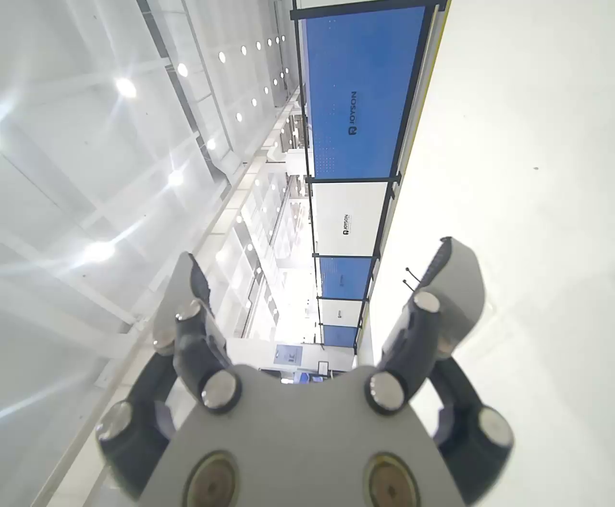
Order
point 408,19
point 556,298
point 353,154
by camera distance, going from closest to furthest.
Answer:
point 556,298 < point 408,19 < point 353,154

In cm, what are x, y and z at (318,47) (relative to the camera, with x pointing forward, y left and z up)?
(182.8, -7.7, 166.0)

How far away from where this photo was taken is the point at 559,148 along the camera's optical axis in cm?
14.4

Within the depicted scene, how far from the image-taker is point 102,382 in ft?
10.513

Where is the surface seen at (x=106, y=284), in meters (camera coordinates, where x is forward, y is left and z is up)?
(3.304, 3.156, -0.657)

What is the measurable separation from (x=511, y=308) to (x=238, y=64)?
7406 mm

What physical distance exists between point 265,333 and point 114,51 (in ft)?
21.163

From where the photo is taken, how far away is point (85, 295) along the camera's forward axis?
9.896ft

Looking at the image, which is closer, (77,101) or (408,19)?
(408,19)

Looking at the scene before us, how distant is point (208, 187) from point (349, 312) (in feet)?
14.318

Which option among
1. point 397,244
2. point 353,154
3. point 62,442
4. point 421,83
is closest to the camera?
point 397,244

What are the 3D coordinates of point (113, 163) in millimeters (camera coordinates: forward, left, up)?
(3269, 3016, 1218)

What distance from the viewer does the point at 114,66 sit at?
309.8 cm

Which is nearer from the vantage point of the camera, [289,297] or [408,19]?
[408,19]

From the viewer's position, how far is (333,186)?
107.41 inches

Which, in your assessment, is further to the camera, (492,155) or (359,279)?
(359,279)

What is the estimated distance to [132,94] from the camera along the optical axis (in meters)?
3.392

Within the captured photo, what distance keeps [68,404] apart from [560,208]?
192.26 inches

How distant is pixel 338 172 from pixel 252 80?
5.606 m

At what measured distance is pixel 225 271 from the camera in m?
5.726

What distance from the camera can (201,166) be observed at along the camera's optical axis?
489.7 cm

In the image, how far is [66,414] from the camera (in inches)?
110.69

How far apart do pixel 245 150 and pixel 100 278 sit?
4745 millimetres
